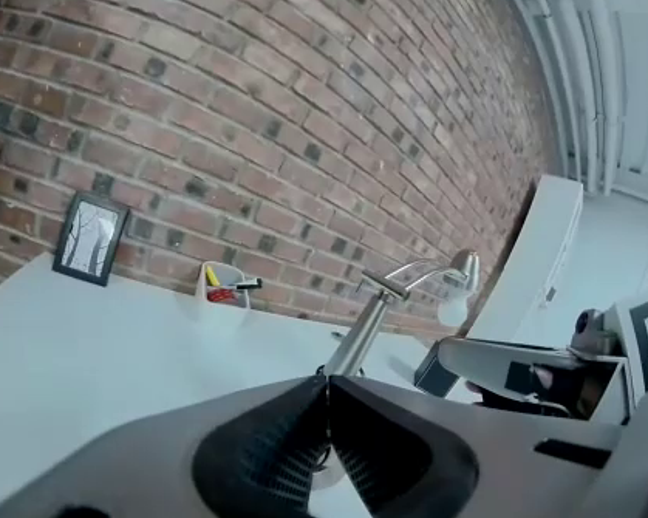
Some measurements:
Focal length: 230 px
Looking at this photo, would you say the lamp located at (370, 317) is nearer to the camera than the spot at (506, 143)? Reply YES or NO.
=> YES.
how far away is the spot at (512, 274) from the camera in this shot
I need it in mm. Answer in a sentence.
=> The z-distance from the camera to the spot at (512, 274) is 1123mm.
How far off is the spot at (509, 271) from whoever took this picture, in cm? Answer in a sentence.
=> The range from the camera to the spot at (509, 271) is 114cm.
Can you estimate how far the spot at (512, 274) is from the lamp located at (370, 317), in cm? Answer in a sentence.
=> The spot at (512, 274) lies at a distance from the lamp located at (370, 317) of about 138cm.
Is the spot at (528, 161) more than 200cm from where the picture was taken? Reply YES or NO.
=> NO.
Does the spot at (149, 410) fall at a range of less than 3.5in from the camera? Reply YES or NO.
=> NO.
